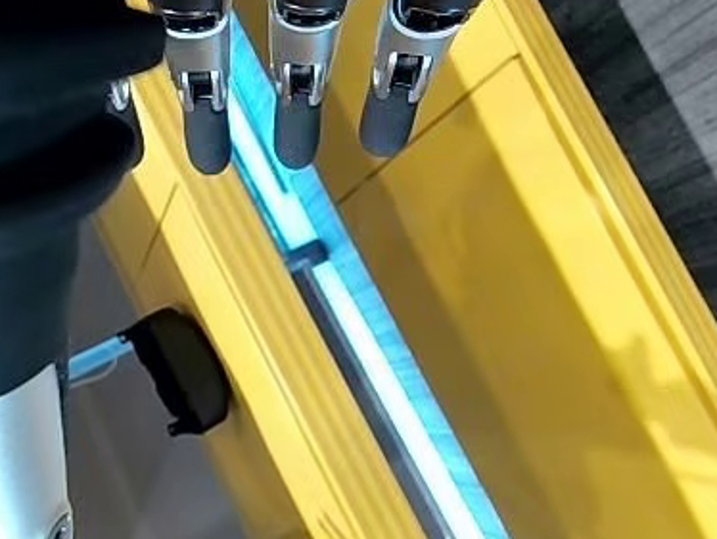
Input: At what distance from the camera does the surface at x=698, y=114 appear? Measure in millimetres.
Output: 689
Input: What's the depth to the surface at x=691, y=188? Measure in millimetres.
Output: 726
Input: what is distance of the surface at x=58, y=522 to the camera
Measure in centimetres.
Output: 8.8
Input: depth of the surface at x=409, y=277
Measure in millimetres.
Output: 861
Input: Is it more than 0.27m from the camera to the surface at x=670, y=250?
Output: Yes
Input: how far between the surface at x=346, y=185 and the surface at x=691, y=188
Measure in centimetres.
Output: 41.5
